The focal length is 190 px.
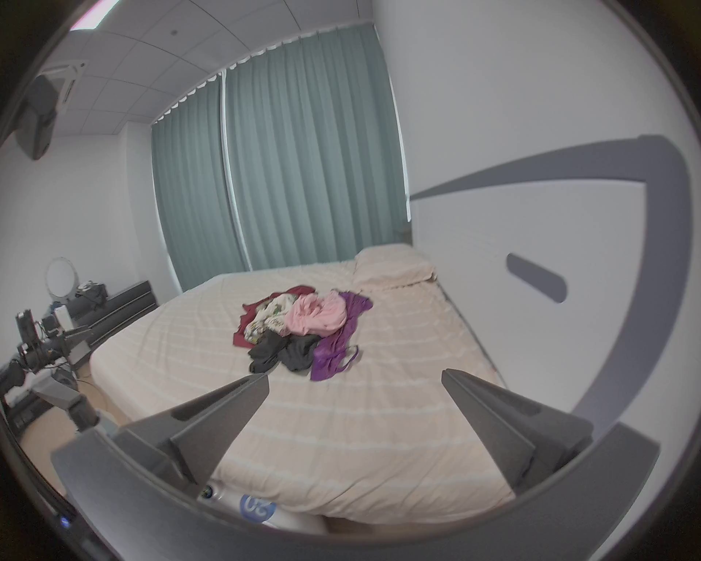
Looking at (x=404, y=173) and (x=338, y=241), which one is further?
(x=338, y=241)

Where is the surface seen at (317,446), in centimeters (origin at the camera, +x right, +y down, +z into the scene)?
(-6.2, 31.7, 28.5)

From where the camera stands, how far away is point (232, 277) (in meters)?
1.670

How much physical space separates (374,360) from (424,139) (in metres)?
1.023

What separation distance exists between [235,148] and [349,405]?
2.439 meters

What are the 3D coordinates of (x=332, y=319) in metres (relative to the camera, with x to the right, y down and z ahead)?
(-0.061, 0.133, 0.644)

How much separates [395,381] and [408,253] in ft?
2.771

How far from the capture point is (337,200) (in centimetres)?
171.1

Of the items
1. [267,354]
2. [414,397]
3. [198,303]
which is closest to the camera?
[414,397]

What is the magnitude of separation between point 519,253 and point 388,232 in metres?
1.581

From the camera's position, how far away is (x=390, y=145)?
1.473 m

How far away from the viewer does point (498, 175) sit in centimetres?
30.1

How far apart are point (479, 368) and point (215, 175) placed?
2.707 meters

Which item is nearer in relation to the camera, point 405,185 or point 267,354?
point 267,354

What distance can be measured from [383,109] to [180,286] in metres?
3.637

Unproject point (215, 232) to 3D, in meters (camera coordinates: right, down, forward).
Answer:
(-1.666, -0.601, 1.990)

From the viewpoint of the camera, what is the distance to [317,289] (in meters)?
1.036

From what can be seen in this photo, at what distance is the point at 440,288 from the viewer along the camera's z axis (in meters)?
0.787

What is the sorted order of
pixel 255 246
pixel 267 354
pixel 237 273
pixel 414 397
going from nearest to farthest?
1. pixel 414 397
2. pixel 267 354
3. pixel 237 273
4. pixel 255 246

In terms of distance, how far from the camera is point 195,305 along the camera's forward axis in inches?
42.06

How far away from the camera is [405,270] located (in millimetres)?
901

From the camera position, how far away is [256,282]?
4.444 ft

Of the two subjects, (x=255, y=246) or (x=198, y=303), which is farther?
(x=255, y=246)
